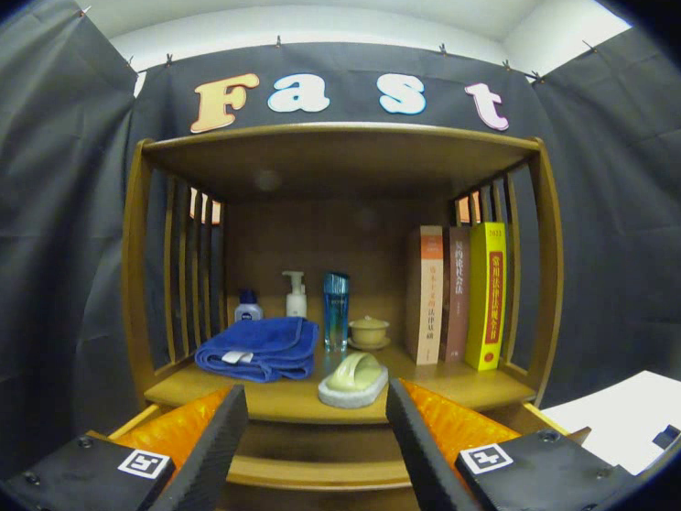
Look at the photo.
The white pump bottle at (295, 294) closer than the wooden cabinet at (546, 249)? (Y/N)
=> N
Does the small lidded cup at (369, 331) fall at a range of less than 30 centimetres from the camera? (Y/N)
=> N
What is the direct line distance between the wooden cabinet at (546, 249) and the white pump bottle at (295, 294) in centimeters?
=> The distance is about 51.3 centimetres.
